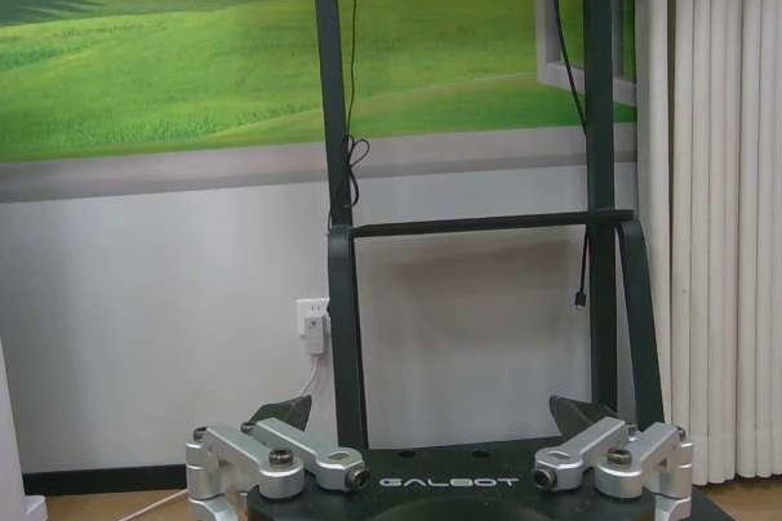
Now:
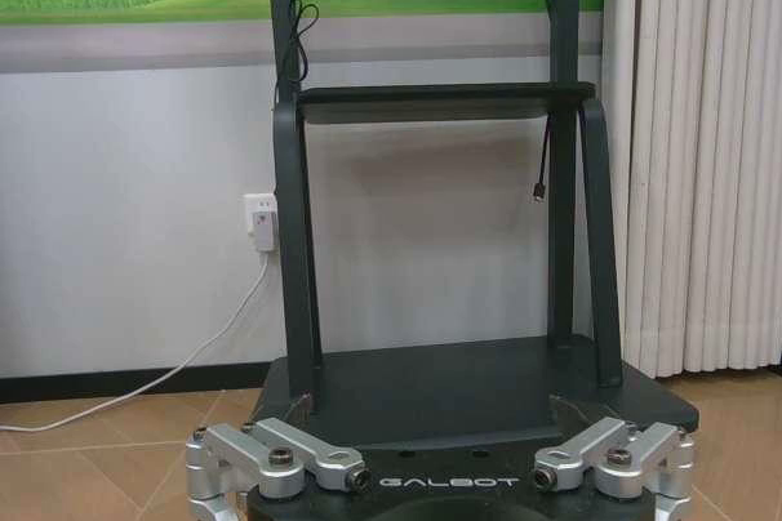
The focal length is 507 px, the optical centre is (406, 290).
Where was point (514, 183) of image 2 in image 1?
[555, 286]
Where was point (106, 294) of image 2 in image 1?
[167, 392]
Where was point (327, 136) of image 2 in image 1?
[375, 244]
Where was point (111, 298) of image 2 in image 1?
[172, 396]
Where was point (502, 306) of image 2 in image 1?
[545, 403]
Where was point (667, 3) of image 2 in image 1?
[700, 123]
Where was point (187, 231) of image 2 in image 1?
[244, 334]
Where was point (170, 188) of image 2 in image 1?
[230, 295]
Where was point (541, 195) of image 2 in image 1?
[582, 303]
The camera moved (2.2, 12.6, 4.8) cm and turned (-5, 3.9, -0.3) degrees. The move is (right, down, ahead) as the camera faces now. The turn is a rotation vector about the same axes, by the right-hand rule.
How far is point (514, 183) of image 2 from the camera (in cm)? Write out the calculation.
Same point in image 1: (555, 286)
Lens distortion: small
Corrected for the turn = (555, 286) rotated by (5, -3.9, 0.3) degrees = (519, 243)
Shift in y = 243 - 183 = 60 px
Pixels from centre = 243 - 290 = -47 px
Depth = (focal length × move down - pixels from centre × move ahead) / shift = (507 × 12.6 - (-47) × 4.8) / 60 = (6388.2 - (-225.6)) / 60 = 6613.8 / 60 = 110.2 cm
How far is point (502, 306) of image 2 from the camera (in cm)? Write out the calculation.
Same point in image 1: (545, 403)
Lens distortion: small
Corrected for the turn = (545, 403) rotated by (5, -3.9, 0.3) degrees = (506, 357)
Shift in y = 357 - 306 = 51 px
Pixels from centre = 357 - 290 = 67 px
Depth = (focal length × move down - pixels from centre × move ahead) / shift = (507 × 12.6 - 67 × 4.8) / 51 = (6388.2 - 321.6) / 51 = 6066.6 / 51 = 119.0 cm
